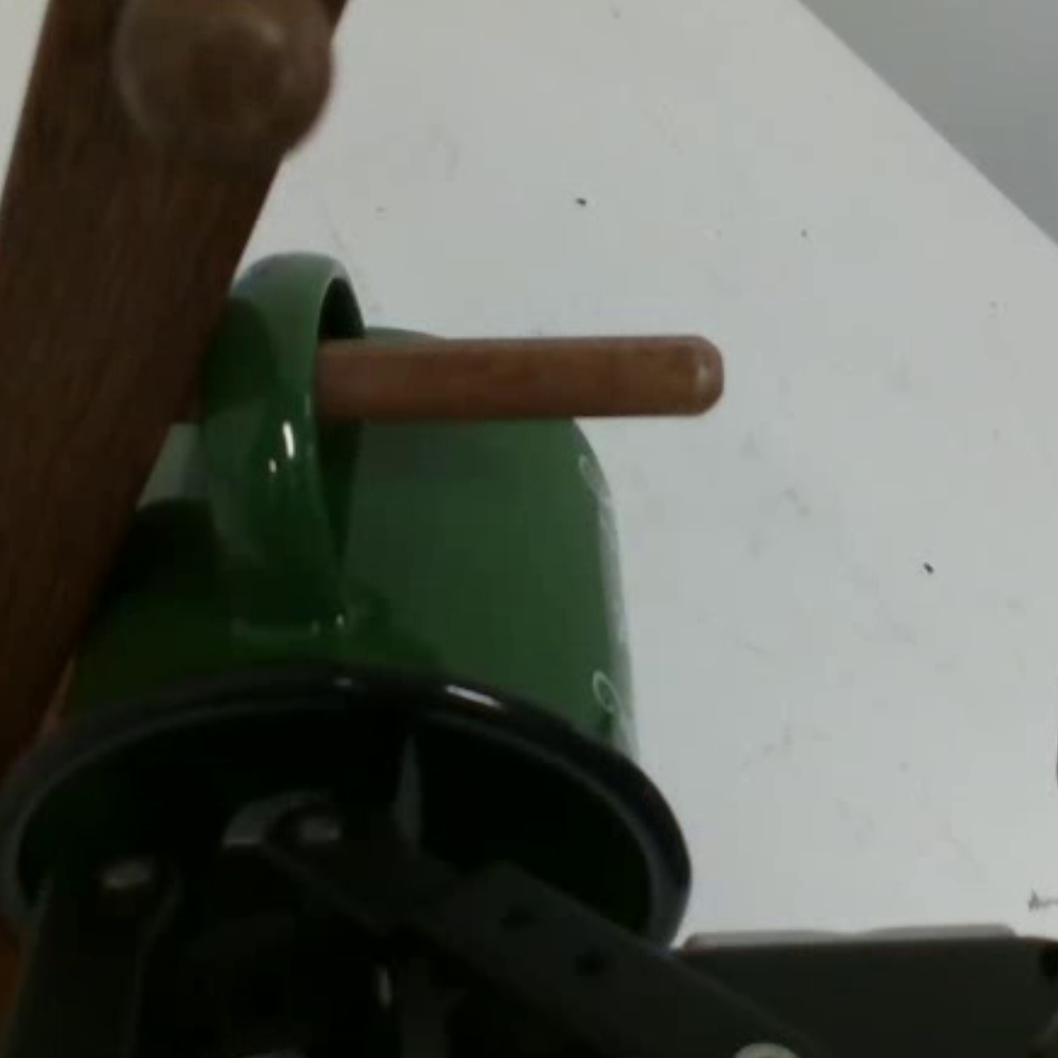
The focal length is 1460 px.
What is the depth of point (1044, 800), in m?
0.374
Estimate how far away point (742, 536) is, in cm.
38.4
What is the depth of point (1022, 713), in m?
0.390
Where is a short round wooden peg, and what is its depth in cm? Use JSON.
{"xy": [521, 378], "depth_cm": 16.1}
